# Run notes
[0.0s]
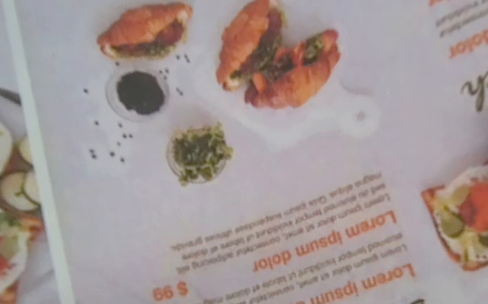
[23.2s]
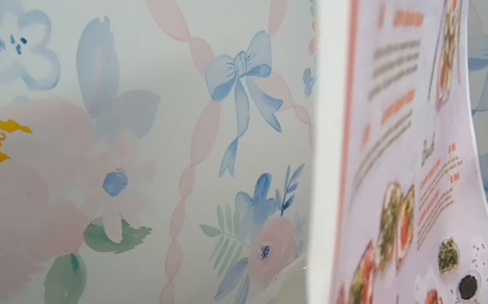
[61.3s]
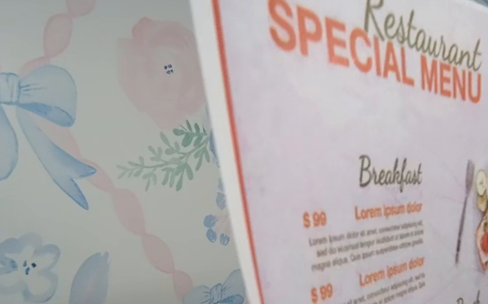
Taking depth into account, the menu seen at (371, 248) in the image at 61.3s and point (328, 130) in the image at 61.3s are 33mm apart.
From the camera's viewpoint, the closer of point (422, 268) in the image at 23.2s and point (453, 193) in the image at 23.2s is point (422, 268) in the image at 23.2s.
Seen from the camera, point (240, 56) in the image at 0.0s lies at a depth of 141mm.
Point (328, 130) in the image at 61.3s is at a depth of 97mm.
